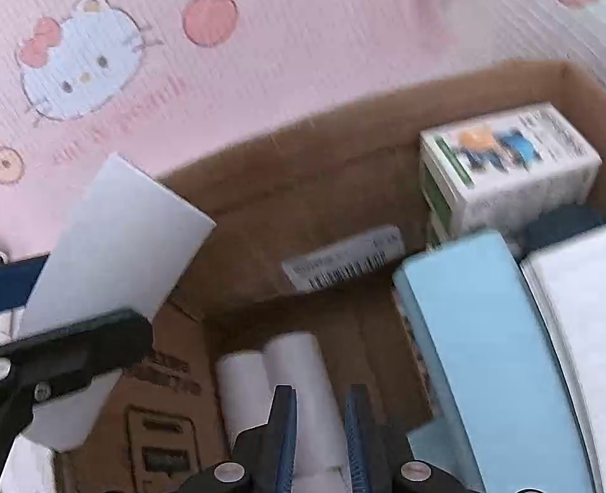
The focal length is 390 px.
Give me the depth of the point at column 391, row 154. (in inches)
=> approximately 7.8 inches
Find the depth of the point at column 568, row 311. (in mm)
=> approximately 131 millimeters
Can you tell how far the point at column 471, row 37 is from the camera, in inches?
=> approximately 13.9 inches
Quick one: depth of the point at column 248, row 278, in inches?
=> approximately 10.8 inches
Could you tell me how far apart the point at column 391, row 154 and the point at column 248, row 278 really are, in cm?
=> approximately 13.5 centimeters
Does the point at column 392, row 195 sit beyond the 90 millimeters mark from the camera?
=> yes
